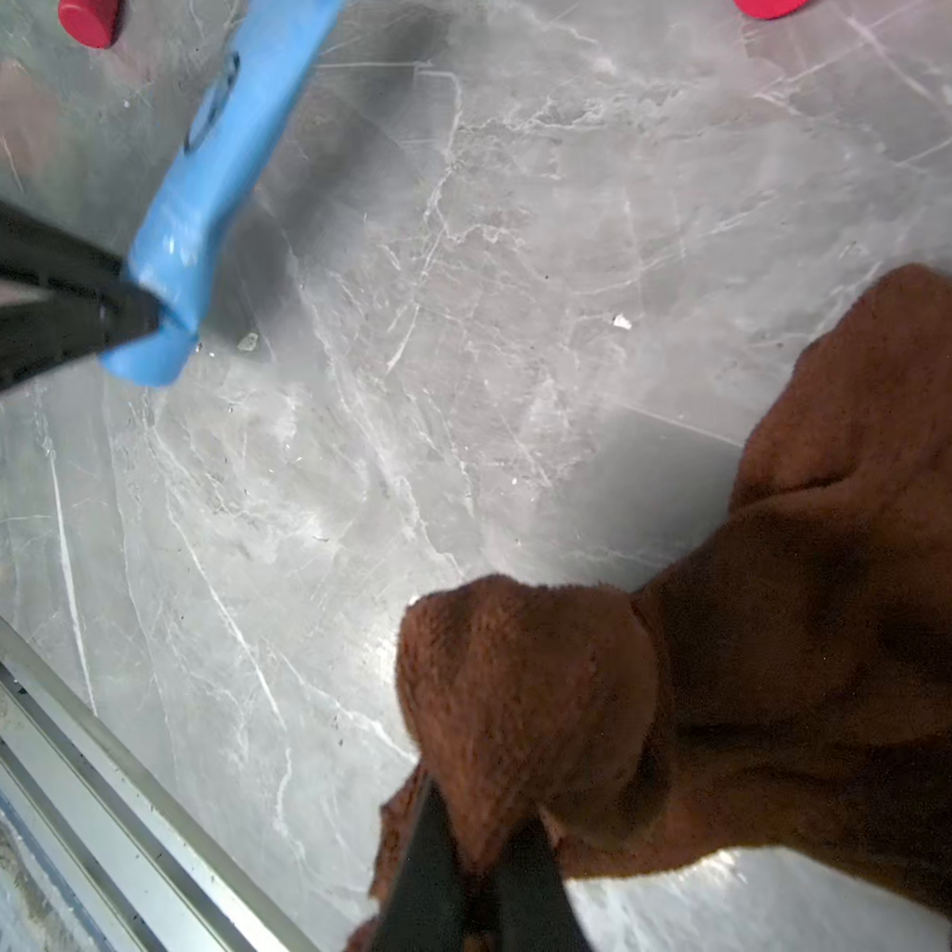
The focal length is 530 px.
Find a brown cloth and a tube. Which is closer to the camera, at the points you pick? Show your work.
Brown cloth: pixel (873, 619), depth: about 12.3 cm
Tube: pixel (220, 164), depth: about 17.9 cm
Compare the depths: 12.3 < 17.9
Answer: brown cloth
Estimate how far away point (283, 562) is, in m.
0.228
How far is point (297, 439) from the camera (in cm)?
23.4
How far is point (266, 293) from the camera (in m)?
0.257
